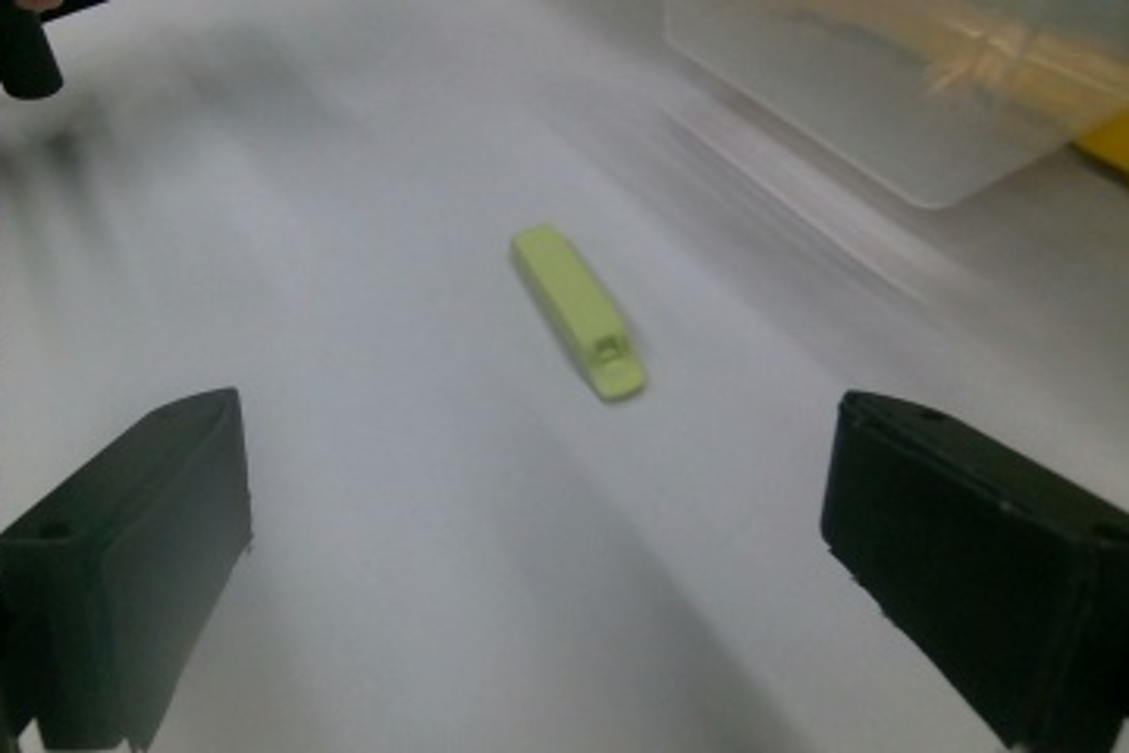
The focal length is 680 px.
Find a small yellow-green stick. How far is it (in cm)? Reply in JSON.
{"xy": [578, 312], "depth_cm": 18.7}
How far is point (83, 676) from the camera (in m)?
0.061
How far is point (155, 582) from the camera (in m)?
0.070
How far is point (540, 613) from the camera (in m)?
0.152
